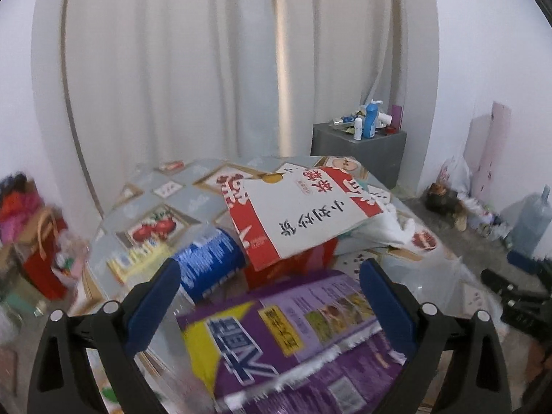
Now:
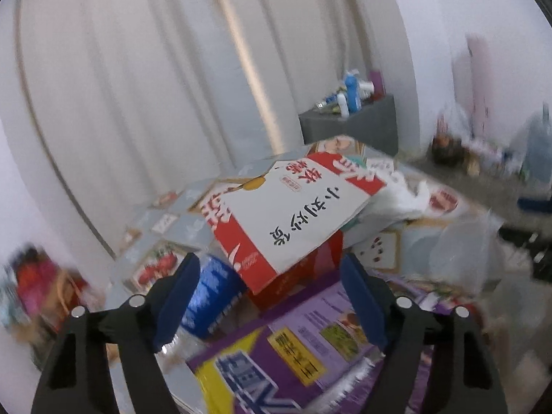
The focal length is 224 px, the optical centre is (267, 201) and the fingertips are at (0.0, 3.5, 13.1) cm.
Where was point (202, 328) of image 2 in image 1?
[197, 291]
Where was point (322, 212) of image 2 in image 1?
[326, 219]
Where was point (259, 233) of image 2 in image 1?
[269, 221]
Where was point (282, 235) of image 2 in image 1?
[290, 228]
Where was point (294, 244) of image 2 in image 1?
[297, 238]
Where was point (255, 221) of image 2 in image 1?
[268, 210]
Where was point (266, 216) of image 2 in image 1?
[278, 209]
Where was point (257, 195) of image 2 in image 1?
[273, 189]
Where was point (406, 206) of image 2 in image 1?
[392, 235]
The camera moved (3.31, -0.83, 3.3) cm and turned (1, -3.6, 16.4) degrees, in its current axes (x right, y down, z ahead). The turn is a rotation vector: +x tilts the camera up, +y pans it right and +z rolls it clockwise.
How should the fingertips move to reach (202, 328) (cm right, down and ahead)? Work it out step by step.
Same point in image 1: (197, 291)
Lens distortion: too large to triangulate
Depth by eye ≈ 18.3 cm
Right of the camera ≈ -6.3 cm
Down from the camera ≈ 12.2 cm
From the fingertips = (right, down, depth) − fingertips = (-6.3, 12.2, 18.3) − (0.0, 3.5, 13.1) = (-6.3, 8.7, 5.2) cm
Between the fingers? no
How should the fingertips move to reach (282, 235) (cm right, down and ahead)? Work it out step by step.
Same point in image 1: (290, 228)
Lens distortion: small
With the camera's turn undone = (290, 228) rotated by (-1, 3.6, -16.4) degrees = (312, 222)
Shift in x = 312 − 282 = 30 px
Pixels from centre = 312 − 267 = 45 px
Depth = (focal length × move right − pixels from centre × move ahead) / shift = (224 × 3.31 − 45 × 3.3) / 30 = (741.44 − 148.5) / 30 = 592.94 / 30 = 19.8 cm
Right of the camera = (x − centre x) × depth / focal length = (282 − 267) × 19.8 / 224 = 1.3 cm
Down from the camera = (y − centre y) × depth / focal length = (235 − 201) × 19.8 / 224 = 3.0 cm
From the fingertips = (right, down, depth) − fingertips = (1.3, 3.0, 19.8) − (0.0, 3.5, 13.1) = (1.3, -0.5, 6.7) cm
Between the fingers? no
